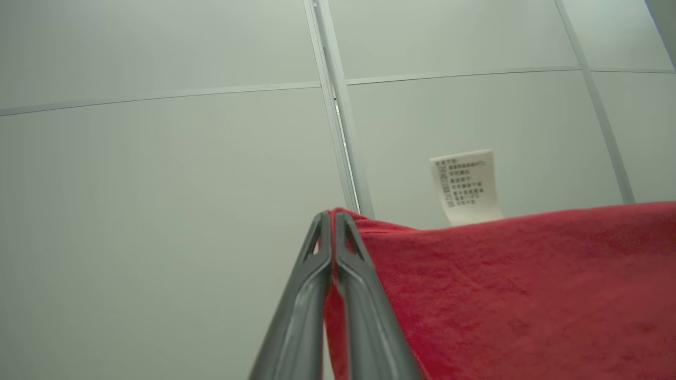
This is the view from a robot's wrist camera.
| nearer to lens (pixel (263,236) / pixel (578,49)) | pixel (263,236) |
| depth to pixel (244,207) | 666 millimetres |
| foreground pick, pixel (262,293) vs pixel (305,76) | pixel (262,293) |
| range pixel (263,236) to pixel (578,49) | 1439 millimetres |
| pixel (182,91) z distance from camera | 679 millimetres |
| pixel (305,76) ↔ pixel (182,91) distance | 338 millimetres |
